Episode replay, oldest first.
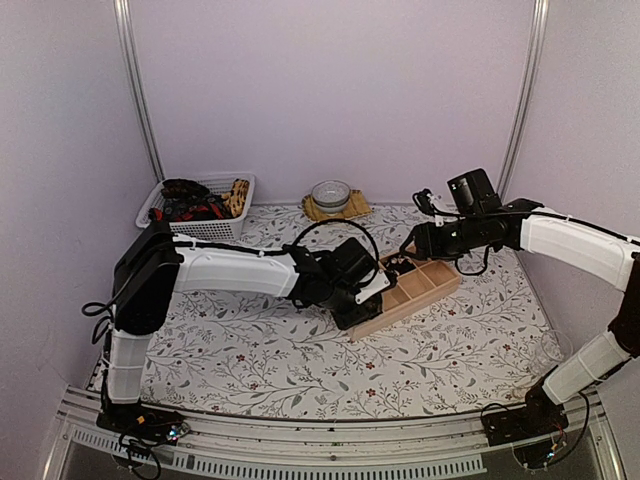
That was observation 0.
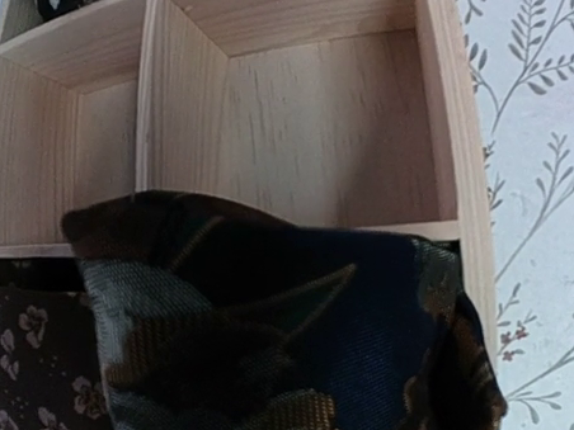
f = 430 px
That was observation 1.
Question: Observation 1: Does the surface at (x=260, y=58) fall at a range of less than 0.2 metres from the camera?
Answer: yes

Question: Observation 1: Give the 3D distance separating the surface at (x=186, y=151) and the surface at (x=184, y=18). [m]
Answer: roughly 0.04 metres

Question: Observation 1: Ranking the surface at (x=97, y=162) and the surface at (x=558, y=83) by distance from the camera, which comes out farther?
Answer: the surface at (x=97, y=162)

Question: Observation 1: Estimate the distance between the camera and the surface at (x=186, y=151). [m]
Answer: roughly 0.12 metres

